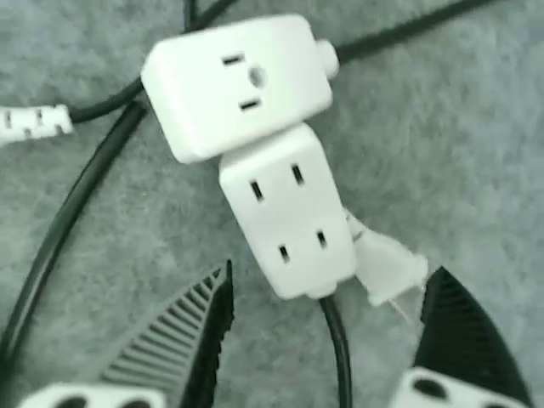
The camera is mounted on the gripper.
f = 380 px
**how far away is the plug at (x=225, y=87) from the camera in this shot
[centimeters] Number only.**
10.2

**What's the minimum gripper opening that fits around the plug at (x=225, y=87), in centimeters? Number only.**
3.1

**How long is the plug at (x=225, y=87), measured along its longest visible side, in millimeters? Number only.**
59

